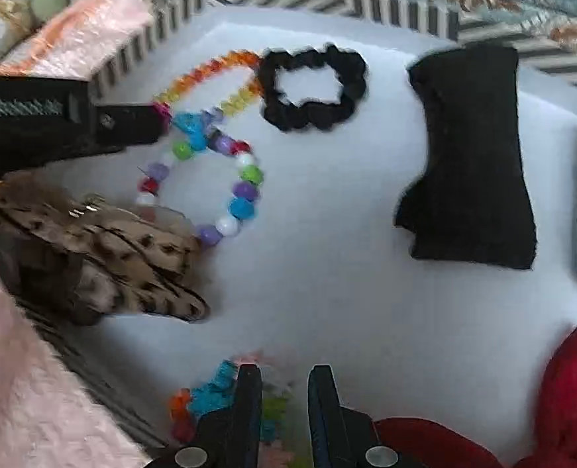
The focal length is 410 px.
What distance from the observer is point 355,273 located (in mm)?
152

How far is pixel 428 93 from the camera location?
17.2cm

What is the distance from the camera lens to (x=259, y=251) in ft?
0.547

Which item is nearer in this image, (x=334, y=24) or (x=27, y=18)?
(x=334, y=24)

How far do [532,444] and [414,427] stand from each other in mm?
45

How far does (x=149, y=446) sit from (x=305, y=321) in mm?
70

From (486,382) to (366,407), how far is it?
42 millimetres

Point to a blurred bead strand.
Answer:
(220,388)

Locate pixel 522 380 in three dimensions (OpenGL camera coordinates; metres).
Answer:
(0.080, -0.048, -0.116)

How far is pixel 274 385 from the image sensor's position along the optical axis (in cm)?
13.6

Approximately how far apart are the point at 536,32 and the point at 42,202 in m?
0.272

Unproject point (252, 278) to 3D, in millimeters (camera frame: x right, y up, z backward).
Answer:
(-14, -18, -161)

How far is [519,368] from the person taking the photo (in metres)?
0.119

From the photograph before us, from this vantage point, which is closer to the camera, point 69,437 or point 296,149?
point 69,437

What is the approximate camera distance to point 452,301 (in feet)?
0.451

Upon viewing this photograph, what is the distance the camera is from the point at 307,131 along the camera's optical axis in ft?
0.640

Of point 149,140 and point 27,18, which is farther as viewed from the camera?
point 27,18

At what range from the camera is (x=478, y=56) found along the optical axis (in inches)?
6.17
